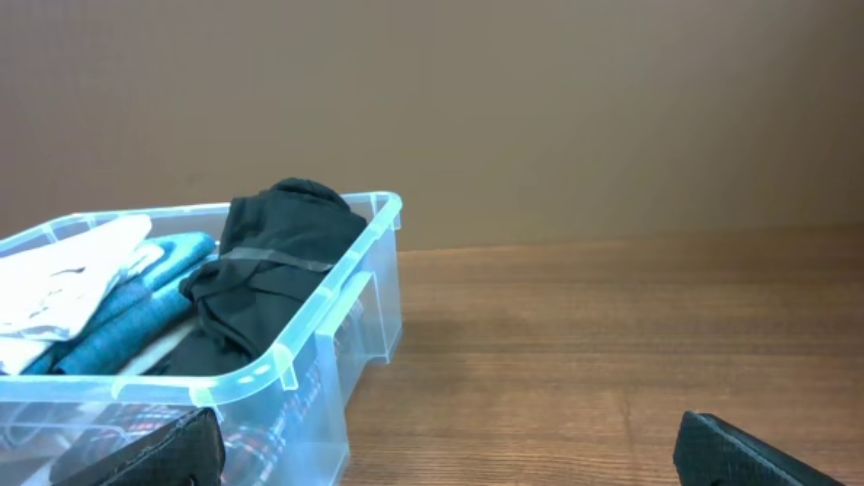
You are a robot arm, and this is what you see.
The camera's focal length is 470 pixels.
Find: distance between gripper tips and the black garment at pixel column 293, row 227. Give it in cm. Around 32.3cm to the black garment at pixel column 293, row 227.
How far away does the blue garment at pixel column 189, row 246 sit from the point where this was shot? Give it in cm. Roughly 39.5cm from the viewpoint.
What's the distance between the gripper's fingertips and the white garment at pixel column 60, row 277? Give it in cm. Roughly 36.6cm.
Report fingertip-to-container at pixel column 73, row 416 range. Give it in cm. Roughly 25.4cm.
What side-to-side motion aligns the claw with the blue garment at pixel column 189, row 246? Give it in cm. Just about 23.0cm left.
